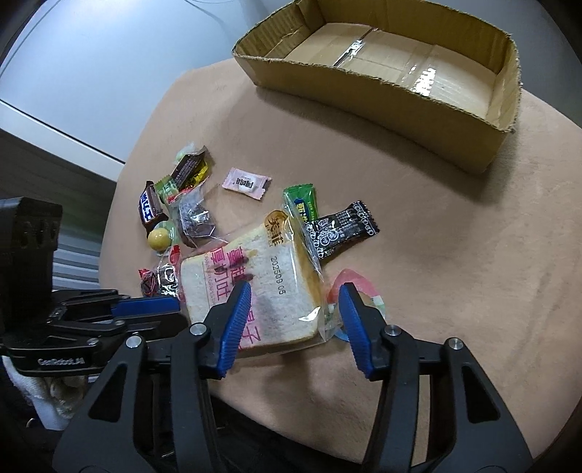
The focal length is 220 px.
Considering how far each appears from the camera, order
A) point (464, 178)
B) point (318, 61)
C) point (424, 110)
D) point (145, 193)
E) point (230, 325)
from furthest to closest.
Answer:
1. point (145, 193)
2. point (318, 61)
3. point (464, 178)
4. point (424, 110)
5. point (230, 325)

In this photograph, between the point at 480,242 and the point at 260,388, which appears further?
the point at 260,388

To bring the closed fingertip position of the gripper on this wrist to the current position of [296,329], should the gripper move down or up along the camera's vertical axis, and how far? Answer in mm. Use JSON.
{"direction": "down", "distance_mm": 18}

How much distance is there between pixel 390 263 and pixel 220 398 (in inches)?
7.65

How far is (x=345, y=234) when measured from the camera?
0.151 m

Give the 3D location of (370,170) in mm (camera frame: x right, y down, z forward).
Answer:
(59, -45, 161)

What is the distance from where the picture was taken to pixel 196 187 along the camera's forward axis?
0.658ft

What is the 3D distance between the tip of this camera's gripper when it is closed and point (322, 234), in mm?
46

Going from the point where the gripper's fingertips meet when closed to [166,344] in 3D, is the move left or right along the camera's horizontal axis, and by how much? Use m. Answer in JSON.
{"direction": "left", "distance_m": 0.049}

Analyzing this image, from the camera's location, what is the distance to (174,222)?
21.9cm

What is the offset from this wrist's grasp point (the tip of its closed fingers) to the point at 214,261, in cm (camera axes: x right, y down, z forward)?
(-5.6, -1.5, 2.0)

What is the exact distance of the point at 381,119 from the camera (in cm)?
14.9

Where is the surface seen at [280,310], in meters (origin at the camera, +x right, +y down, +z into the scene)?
(-0.007, 0.045, 0.119)

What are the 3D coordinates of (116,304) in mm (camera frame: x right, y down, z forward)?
(-137, 58, 127)

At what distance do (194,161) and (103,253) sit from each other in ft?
0.949

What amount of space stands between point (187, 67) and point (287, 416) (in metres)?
0.620

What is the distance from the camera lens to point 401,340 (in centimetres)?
6.7

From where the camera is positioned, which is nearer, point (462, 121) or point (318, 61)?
point (462, 121)

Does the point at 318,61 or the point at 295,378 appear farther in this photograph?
the point at 318,61

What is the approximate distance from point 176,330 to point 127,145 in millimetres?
400

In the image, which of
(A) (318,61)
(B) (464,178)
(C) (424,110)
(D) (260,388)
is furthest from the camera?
(A) (318,61)

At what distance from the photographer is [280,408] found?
0.141 meters

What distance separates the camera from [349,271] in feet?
0.470

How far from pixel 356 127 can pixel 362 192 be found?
61mm

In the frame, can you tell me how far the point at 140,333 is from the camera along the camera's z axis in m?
0.103

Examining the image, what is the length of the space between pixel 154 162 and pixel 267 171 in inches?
8.30

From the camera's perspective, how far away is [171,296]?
0.519 ft
